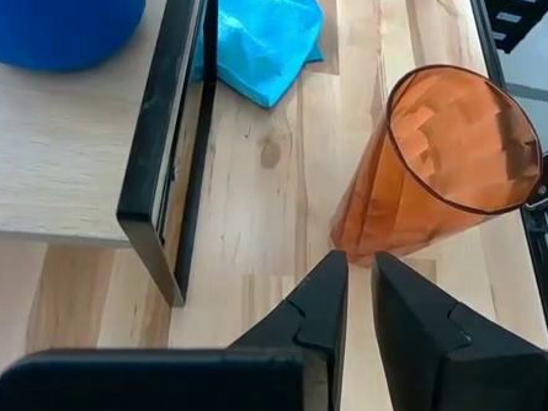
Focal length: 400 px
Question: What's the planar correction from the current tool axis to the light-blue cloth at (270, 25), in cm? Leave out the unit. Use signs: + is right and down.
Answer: [-7.0, -8.6]

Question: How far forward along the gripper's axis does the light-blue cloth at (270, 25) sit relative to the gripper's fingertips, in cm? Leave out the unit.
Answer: 33.5

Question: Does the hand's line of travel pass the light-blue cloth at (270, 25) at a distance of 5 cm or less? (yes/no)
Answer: No.

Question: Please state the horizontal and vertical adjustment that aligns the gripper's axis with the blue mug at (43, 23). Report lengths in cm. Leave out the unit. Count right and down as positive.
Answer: [-11.6, -6.7]

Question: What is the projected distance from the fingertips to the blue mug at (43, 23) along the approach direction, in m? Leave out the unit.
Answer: 0.063

